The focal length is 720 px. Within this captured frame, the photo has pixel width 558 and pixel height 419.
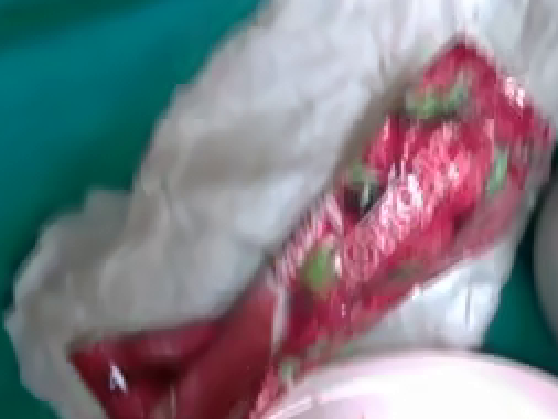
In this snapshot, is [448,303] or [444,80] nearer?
[444,80]

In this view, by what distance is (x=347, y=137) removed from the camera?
174 mm

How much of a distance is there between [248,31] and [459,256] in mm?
78

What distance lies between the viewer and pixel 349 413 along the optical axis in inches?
7.94

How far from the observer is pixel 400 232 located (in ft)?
0.512

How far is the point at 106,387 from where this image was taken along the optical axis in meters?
0.191

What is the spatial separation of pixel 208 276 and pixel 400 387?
0.064 meters

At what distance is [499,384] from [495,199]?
62 mm

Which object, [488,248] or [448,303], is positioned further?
[448,303]

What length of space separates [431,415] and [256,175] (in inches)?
3.53

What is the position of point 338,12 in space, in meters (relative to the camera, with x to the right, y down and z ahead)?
(0.016, -0.051, 0.185)

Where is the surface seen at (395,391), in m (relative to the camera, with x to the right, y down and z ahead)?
(0.033, 0.051, 0.196)

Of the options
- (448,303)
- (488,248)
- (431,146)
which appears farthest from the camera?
(448,303)

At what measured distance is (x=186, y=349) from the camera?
18.3cm

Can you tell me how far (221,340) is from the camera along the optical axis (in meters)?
0.176

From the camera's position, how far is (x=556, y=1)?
0.179 m

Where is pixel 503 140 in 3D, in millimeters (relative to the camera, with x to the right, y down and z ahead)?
(51, -16, 157)

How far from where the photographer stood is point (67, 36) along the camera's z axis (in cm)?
20.8

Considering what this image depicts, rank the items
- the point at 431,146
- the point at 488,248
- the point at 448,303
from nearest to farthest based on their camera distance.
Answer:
the point at 431,146
the point at 488,248
the point at 448,303

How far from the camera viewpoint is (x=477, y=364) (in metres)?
0.194

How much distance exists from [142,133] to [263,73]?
4.7 cm

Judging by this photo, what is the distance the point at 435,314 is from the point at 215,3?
10.9 cm

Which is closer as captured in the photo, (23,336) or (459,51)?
(459,51)
